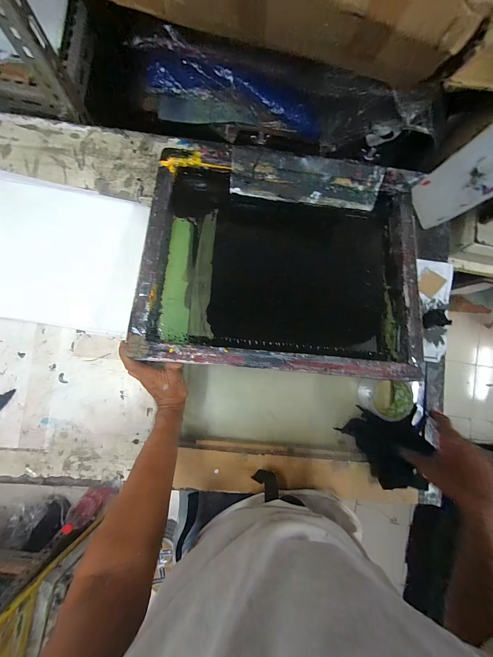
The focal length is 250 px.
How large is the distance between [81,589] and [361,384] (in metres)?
0.501

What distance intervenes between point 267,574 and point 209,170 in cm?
60.1

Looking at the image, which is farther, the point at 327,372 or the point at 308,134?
the point at 308,134

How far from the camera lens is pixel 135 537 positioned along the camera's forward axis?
29.0 centimetres

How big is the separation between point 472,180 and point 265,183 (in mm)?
354

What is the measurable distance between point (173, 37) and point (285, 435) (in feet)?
3.046

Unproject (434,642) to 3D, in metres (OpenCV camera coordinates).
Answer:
(0.141, 0.235, 0.189)

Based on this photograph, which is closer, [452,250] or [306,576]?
[306,576]

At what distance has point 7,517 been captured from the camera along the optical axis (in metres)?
1.113

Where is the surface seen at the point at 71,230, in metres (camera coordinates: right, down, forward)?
(-0.342, -0.190, 0.490)

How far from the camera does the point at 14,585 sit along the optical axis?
749mm

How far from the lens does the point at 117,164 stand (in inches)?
20.05

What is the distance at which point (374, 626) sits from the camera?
0.630 feet

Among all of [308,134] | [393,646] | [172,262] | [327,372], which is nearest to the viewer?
[393,646]

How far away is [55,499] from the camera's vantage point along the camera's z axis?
1.098 m

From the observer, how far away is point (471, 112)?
57.2 centimetres

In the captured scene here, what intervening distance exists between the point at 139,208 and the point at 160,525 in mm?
534

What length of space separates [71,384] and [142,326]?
0.722 feet

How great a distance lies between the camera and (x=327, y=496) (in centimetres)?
46.3

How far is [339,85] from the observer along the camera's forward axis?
0.570 m

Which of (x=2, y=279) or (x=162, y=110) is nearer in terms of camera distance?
(x=2, y=279)

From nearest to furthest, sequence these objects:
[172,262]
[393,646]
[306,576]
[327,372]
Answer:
[393,646], [306,576], [327,372], [172,262]

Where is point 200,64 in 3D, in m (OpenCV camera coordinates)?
(-0.113, -0.642, 0.611)
